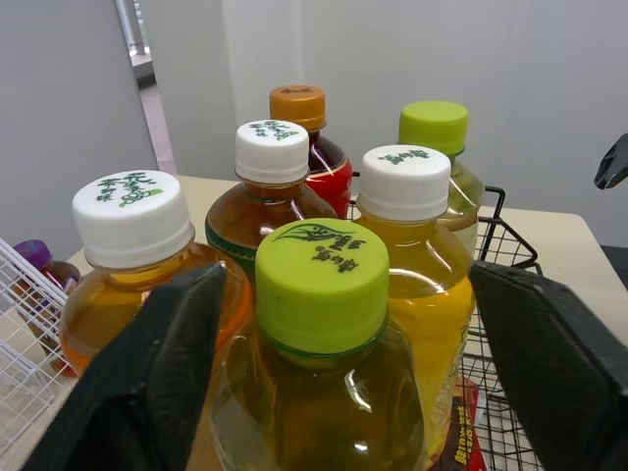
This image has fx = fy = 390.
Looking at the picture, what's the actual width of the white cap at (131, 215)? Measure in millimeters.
approx. 32 millimeters
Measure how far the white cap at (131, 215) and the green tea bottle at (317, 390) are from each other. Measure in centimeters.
approx. 7.2 centimeters
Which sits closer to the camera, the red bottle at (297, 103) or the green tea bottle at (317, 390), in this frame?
the green tea bottle
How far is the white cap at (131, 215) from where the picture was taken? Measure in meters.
approx. 0.111 meters
